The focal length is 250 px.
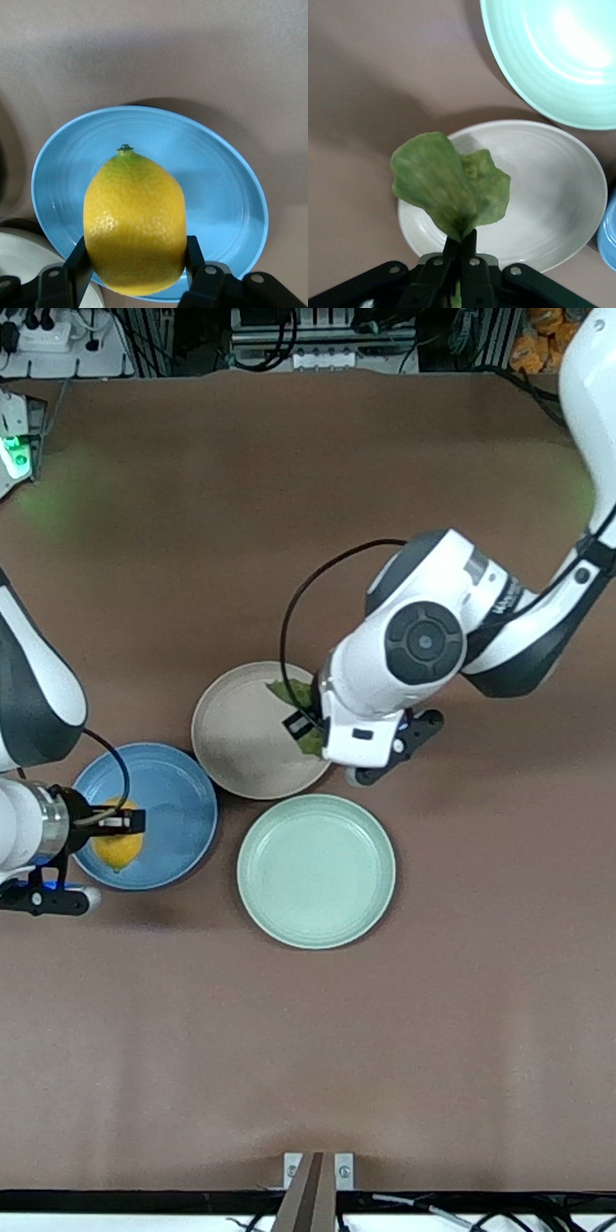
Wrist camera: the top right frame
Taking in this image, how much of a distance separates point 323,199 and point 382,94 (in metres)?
0.13

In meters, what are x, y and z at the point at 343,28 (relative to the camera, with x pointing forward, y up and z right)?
(0.179, 0.088, -0.082)

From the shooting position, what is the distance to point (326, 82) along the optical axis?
0.20 metres

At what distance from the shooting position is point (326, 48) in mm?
186

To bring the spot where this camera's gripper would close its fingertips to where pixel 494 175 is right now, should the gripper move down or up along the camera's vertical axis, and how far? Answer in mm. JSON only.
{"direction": "up", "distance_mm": 52}

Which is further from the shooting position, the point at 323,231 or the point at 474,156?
the point at 323,231

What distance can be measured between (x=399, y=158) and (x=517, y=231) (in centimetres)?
18.4

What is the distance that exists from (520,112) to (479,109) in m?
0.03

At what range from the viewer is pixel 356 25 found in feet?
0.58

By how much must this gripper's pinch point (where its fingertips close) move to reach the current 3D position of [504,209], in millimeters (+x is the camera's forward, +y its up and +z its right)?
(-14, 30, 26)

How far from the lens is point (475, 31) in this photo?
0.18 meters

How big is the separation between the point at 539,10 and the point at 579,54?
0.04 metres

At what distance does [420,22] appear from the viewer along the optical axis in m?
0.18

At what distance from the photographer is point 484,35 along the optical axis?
18.1 centimetres

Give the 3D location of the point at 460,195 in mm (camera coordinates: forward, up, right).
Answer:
(136, -23, -1)

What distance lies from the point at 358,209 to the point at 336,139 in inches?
3.08

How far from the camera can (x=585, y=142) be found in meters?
0.22

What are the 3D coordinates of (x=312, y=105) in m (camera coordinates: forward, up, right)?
(0.205, 0.039, -0.119)

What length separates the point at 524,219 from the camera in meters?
0.26

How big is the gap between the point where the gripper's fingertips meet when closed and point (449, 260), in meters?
0.05

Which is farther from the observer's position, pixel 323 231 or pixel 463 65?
pixel 323 231

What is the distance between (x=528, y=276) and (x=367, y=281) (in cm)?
6.7

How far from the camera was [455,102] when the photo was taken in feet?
0.67

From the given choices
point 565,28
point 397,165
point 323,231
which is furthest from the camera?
point 323,231

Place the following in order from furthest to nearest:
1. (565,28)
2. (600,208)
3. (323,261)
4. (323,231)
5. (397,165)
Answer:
1. (323,261)
2. (323,231)
3. (600,208)
4. (565,28)
5. (397,165)

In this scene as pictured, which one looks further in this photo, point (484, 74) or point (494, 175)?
point (484, 74)

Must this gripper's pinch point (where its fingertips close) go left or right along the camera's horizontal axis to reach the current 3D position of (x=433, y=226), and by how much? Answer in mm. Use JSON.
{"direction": "left", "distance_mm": 29}
